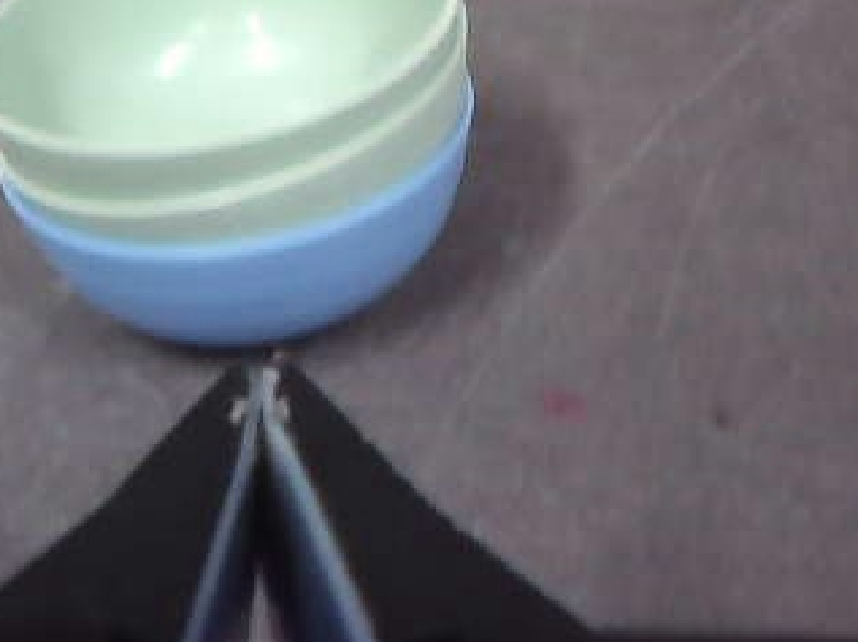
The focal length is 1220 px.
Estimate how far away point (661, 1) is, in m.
0.48
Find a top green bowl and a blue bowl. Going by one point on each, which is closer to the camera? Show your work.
Top green bowl: pixel (212, 41), depth ≈ 39.1 cm
Blue bowl: pixel (258, 255), depth ≈ 29.3 cm
Comparison: 29.3 < 39.1
Closer: blue bowl
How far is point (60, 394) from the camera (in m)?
0.34
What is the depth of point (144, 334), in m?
0.36
